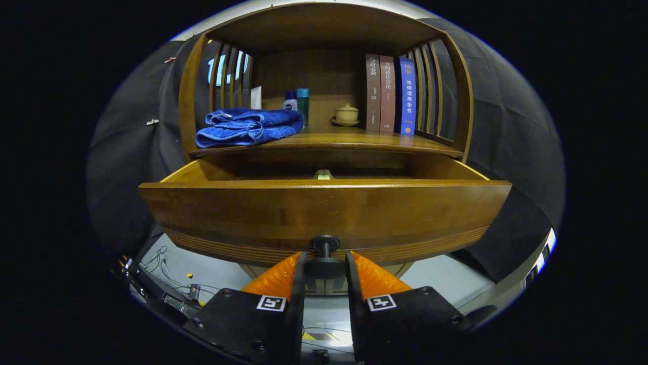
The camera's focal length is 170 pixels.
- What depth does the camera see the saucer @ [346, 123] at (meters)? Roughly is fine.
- 0.44 meters.
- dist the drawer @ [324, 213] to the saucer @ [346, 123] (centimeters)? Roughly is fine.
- 40 centimeters.
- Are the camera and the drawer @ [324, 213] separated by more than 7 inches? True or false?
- False.
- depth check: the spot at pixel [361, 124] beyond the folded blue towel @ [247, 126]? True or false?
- True.
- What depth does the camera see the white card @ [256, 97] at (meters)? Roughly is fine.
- 0.41 meters.
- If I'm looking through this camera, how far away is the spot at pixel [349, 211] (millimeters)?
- 133 millimeters.
